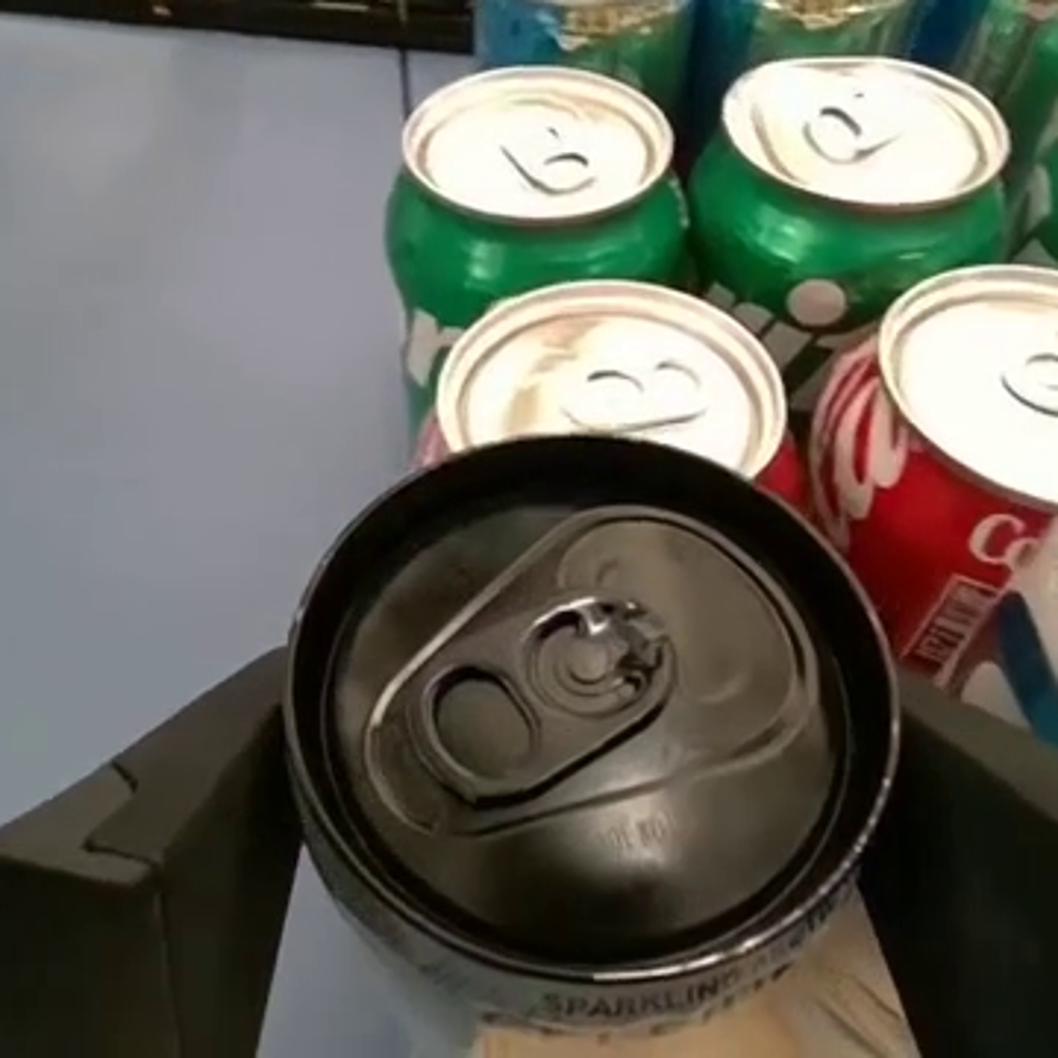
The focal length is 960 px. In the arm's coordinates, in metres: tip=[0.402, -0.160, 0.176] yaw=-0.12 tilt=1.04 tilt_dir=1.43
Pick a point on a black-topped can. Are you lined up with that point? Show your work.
Black-topped can: pixel (586, 721)
Where the gripper would land if lowered vertically: (572, 696)
Offset right in the image ≈ -0.001 m
Offset up in the image ≈ -0.012 m
Image right, in the arm's axes = (cos(yaw), sin(yaw)) = (cos(-0.12), sin(-0.12)) = (0.993, -0.120)
Image up, in the arm's axes = (-sin(yaw), cos(yaw)) = (0.120, 0.993)
Move = offset right · image right + offset up · image up = -0.001 · (0.993, -0.120) + (-0.012) · (0.120, 0.993) = (-0.002, -0.012) m
New position = tip + move = (0.402, -0.160) + (-0.002, -0.012) = (0.400, -0.172) m
Distance to move = √((-0.002)² + (-0.012)²) = 0.012 m
Lined up (within 0.02 m)? 0.012 < 0.02, so yes
